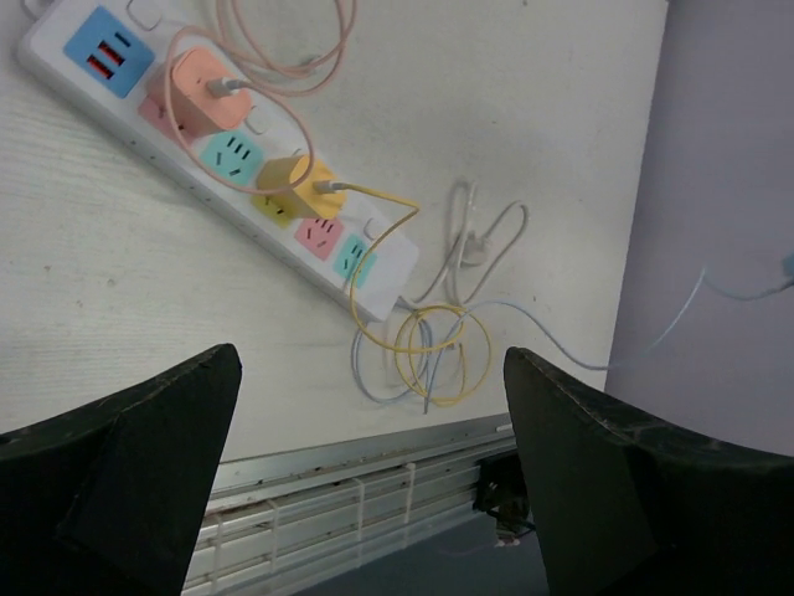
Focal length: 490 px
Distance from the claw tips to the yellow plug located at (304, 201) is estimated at seven inches.
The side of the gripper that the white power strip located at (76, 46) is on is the left.
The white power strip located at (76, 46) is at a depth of ten inches.
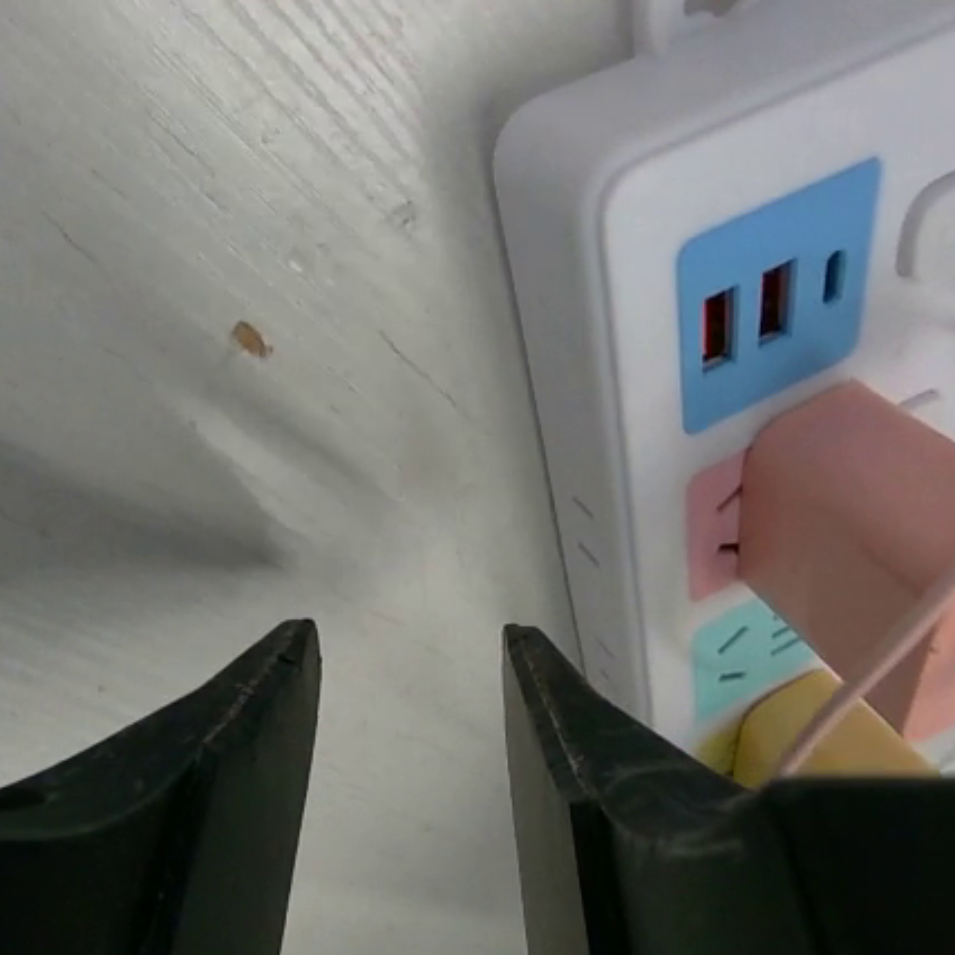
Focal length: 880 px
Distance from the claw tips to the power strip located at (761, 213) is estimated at three inches.
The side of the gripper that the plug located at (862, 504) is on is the right.
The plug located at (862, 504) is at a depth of five inches.
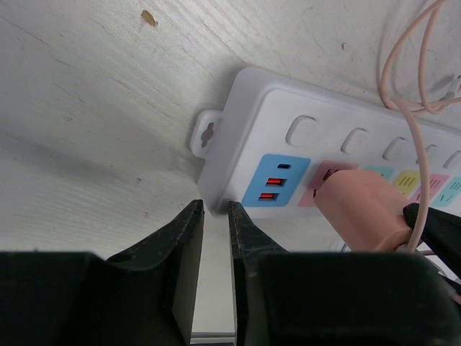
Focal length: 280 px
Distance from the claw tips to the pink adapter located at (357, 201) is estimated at three inches.
